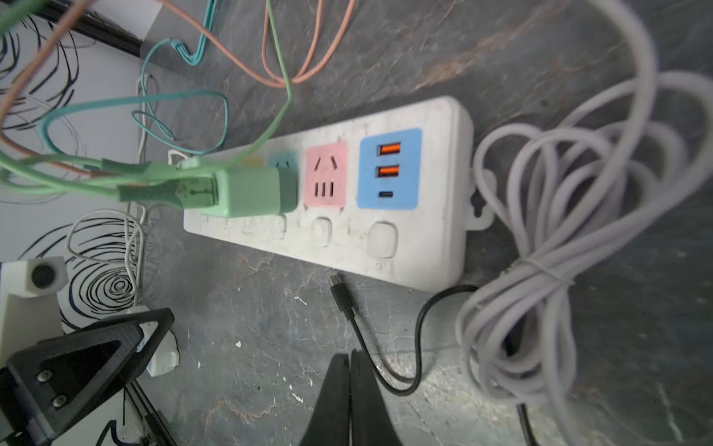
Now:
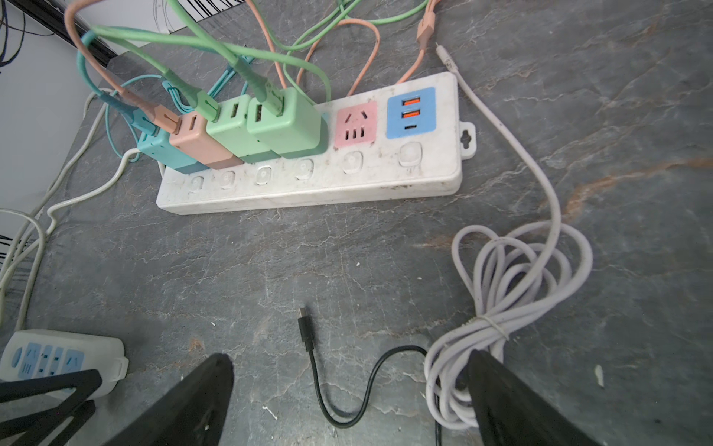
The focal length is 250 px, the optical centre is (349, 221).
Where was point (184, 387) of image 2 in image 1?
on the gripper
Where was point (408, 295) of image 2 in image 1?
hidden
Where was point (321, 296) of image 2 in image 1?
hidden
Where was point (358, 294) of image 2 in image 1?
hidden
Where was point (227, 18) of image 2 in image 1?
out of view
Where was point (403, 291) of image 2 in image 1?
hidden
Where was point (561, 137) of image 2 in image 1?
out of view
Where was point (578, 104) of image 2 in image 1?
out of view
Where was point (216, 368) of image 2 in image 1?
on the gripper
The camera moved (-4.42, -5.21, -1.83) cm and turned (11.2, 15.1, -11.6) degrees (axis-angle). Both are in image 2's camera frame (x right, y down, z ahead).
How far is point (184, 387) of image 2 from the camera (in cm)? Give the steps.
Same point in image 1: it moves with the camera, so can't triangulate
Depth ~ 7.5 cm
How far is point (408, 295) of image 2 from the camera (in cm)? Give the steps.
Same point in image 1: hidden, so can't triangulate
Depth ~ 17.3 cm
